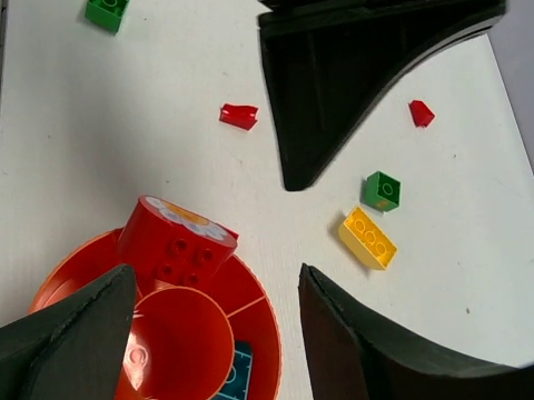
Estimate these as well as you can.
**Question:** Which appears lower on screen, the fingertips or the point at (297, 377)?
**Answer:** The point at (297, 377).

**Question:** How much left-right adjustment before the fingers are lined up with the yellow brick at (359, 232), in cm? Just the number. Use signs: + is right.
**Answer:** +12.8

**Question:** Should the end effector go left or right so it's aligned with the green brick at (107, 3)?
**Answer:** left

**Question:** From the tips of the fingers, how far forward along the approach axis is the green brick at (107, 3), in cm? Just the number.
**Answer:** 31.8

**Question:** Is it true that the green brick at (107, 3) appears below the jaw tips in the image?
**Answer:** No.

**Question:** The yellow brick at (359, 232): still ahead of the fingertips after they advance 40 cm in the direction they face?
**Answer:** No.

